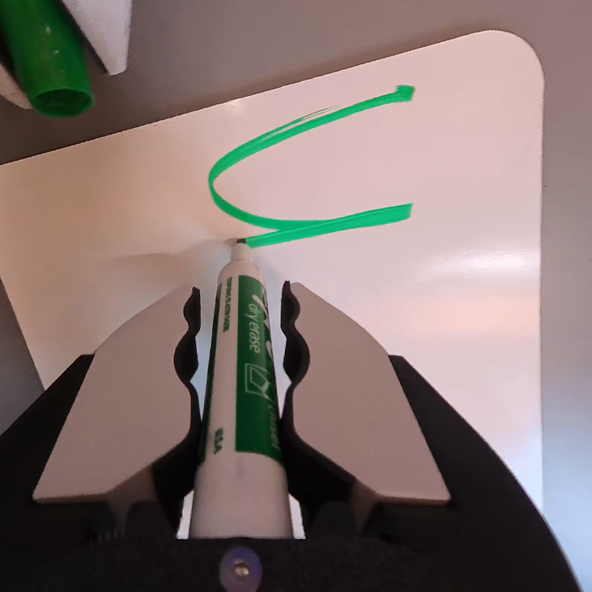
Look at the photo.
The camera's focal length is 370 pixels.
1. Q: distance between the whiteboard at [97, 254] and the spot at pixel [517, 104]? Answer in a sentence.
The distance separating the whiteboard at [97, 254] and the spot at pixel [517, 104] is roughly 0.174 m.
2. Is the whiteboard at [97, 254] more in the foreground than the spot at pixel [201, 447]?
no
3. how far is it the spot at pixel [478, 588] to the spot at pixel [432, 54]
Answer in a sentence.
Between the spot at pixel [478, 588] and the spot at pixel [432, 54], the distance is 0.155 m.
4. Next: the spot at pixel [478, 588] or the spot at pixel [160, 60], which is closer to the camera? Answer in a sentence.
Of the spot at pixel [478, 588] and the spot at pixel [160, 60], the shallower in depth is the spot at pixel [478, 588].
